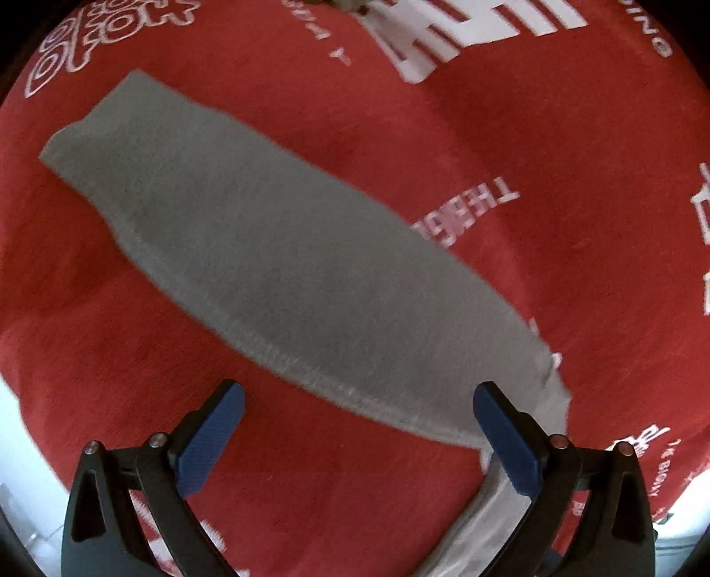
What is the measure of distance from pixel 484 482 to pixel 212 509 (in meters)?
0.206

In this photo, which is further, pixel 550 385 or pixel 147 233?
pixel 550 385

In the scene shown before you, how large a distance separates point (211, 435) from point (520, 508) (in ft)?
1.100

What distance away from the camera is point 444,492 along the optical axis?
6.09 inches

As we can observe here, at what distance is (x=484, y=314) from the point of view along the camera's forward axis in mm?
218

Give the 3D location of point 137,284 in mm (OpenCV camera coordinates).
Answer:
(-99, -8, 94)

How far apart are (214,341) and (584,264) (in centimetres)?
40.9

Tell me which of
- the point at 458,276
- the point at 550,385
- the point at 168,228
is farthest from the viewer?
the point at 550,385

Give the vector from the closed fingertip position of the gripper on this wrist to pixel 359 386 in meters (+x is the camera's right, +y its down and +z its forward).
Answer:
(0.000, 0.009, 0.008)

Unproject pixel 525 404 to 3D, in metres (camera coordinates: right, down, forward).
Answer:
(0.175, 0.109, 0.239)

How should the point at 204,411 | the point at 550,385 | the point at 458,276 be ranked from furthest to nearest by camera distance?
1. the point at 550,385
2. the point at 458,276
3. the point at 204,411

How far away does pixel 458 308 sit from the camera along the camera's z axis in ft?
0.645

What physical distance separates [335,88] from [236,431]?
9.67 inches

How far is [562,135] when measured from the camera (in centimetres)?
22.2

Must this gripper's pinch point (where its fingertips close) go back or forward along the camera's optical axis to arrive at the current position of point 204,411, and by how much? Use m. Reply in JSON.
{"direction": "back", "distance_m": 0.049}

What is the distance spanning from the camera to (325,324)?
13.7 centimetres

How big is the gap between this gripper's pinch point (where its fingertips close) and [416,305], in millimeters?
64

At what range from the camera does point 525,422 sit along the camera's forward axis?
2.94 inches

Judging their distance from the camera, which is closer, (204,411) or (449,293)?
(204,411)

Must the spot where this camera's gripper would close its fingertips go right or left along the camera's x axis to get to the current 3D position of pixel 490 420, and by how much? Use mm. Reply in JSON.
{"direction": "right", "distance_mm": 51}

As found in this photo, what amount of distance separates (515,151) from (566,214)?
10.3 cm

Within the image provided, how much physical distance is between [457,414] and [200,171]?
21.8 centimetres

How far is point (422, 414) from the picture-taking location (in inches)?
6.16

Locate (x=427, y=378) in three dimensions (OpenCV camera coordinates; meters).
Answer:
(0.043, 0.048, 0.165)

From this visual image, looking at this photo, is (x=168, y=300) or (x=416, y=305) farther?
(x=416, y=305)

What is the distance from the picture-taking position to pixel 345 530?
0.375 ft

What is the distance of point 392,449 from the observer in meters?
0.139
